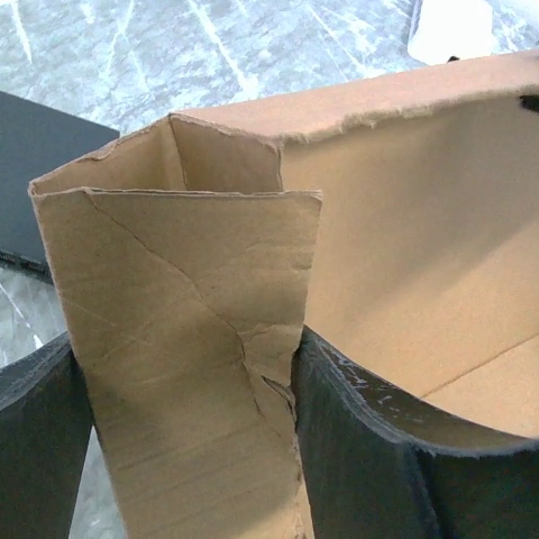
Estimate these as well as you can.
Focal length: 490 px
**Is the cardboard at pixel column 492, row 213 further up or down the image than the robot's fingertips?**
The cardboard at pixel column 492, row 213 is further up in the image.

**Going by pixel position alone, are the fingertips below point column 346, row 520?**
No.

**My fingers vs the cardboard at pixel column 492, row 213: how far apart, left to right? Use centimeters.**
Roughly 14.0 cm to the right for the cardboard at pixel column 492, row 213.

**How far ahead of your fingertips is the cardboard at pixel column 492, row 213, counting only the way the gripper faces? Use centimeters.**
9.0 cm more.

